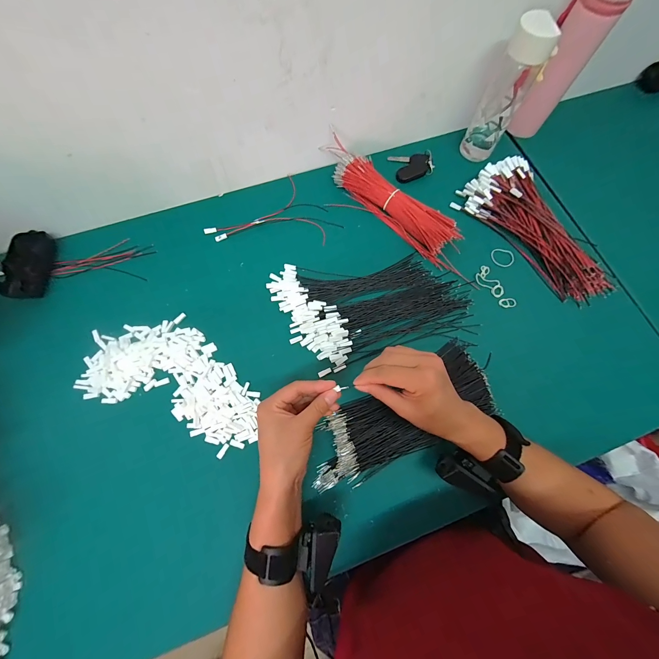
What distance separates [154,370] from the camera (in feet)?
1.354

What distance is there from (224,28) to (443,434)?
20.24 inches

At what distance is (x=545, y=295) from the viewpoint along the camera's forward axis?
466 mm

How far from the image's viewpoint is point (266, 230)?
1.623ft

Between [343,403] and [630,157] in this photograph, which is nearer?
[343,403]

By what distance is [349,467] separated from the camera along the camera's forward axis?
1.212 feet

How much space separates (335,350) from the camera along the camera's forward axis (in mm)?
423

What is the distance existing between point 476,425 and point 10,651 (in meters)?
0.574

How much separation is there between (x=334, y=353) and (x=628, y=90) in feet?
2.887

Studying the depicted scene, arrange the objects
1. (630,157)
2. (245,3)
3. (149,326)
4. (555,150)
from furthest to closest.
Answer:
(555,150) → (630,157) → (149,326) → (245,3)

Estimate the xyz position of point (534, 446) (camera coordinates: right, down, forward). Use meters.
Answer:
(0.245, 0.140, 0.345)

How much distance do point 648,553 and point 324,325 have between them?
387 millimetres

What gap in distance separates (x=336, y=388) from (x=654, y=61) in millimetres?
898

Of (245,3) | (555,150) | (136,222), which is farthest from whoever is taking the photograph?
(555,150)

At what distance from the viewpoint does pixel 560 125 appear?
81.6cm

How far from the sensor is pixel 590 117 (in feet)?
2.409

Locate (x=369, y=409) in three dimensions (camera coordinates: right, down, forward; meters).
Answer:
(0.054, 0.109, 0.396)

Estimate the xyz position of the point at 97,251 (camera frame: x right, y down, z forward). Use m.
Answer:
(-0.382, -0.128, 0.476)

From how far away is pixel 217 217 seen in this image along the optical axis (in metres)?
0.498

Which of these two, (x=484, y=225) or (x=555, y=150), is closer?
(x=484, y=225)

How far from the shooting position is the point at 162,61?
13.38 inches

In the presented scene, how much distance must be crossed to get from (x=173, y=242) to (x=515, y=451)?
563 mm
